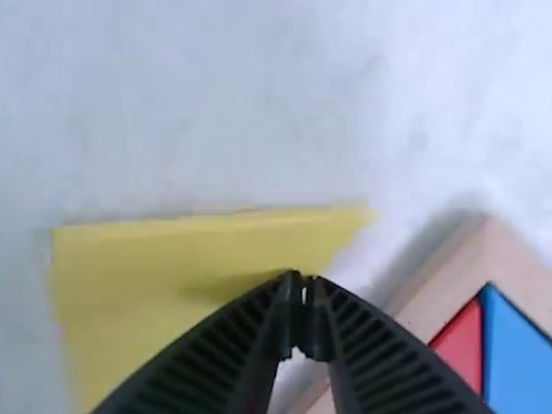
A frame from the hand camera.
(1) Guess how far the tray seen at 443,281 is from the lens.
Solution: 12 cm, roughly.
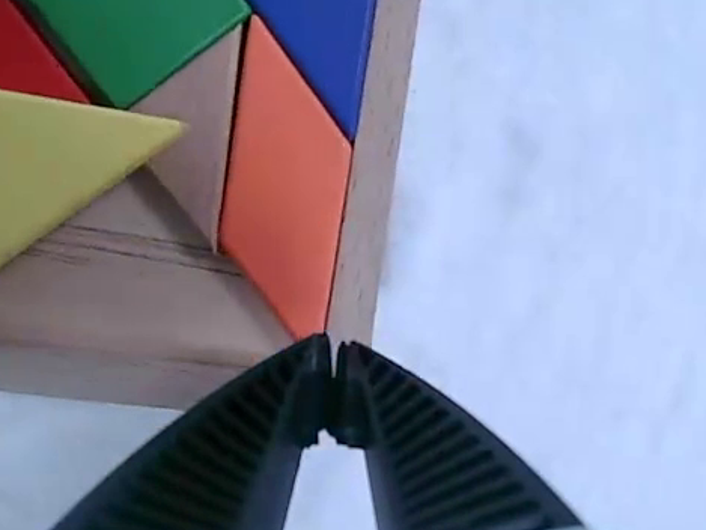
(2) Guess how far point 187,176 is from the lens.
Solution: 15 cm, roughly.
